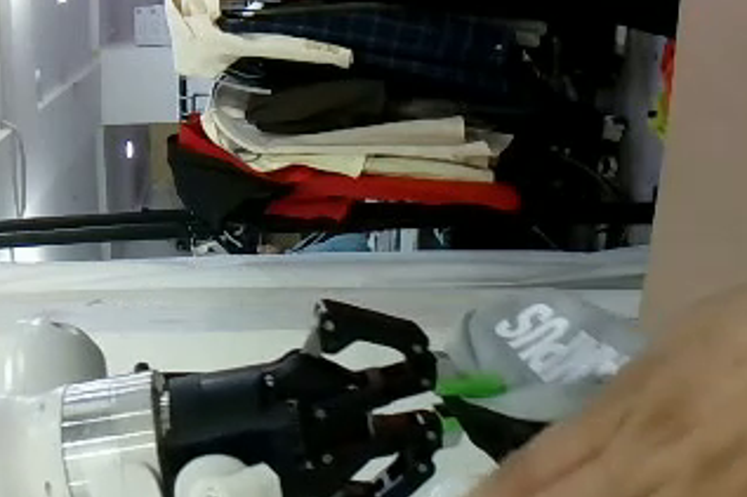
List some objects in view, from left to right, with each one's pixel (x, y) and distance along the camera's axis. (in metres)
red jacket: [314, 194]; 1.939 m
cream garment: [437, 147]; 1.860 m
dark plaid shirt: [453, 55]; 1.689 m

